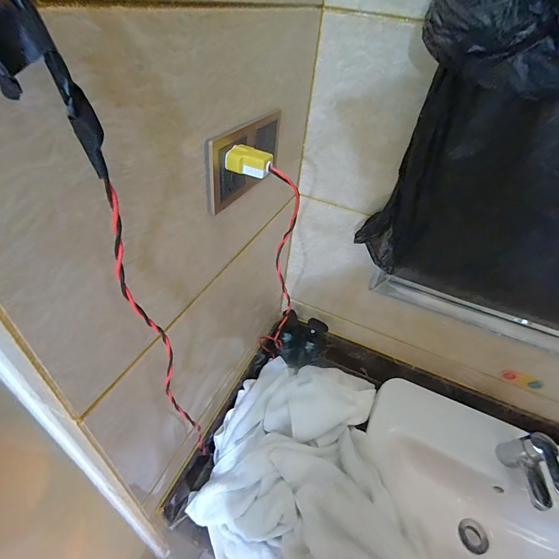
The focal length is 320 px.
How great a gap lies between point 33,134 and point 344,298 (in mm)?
719

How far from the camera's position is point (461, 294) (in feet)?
2.095

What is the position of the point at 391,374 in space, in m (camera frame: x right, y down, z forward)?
(0.294, 0.251, 0.854)

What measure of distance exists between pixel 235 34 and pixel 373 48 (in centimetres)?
26.0

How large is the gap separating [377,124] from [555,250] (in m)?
0.357

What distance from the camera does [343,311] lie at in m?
0.842

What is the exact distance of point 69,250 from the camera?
0.233 metres

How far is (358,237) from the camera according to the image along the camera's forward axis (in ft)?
2.014

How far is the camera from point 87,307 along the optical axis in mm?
267

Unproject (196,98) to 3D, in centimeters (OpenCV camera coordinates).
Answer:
(-7.7, -16.9, 30.3)

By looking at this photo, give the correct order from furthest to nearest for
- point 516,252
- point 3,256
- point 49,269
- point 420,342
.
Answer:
1. point 420,342
2. point 516,252
3. point 49,269
4. point 3,256

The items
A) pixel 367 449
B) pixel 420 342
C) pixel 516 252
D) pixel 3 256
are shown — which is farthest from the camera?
pixel 420 342

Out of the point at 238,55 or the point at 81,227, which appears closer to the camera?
the point at 81,227

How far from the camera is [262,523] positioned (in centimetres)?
56.4

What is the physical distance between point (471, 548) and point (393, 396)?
1.059 feet

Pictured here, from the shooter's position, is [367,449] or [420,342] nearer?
[367,449]

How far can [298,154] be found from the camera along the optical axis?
61.9 cm

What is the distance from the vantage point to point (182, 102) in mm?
289

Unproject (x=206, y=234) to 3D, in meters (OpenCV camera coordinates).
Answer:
(-0.091, -0.056, 0.400)

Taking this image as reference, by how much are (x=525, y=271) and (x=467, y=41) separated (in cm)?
39.7

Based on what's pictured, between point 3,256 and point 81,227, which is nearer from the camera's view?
point 3,256

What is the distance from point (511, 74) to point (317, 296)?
568 millimetres

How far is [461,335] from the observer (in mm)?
735
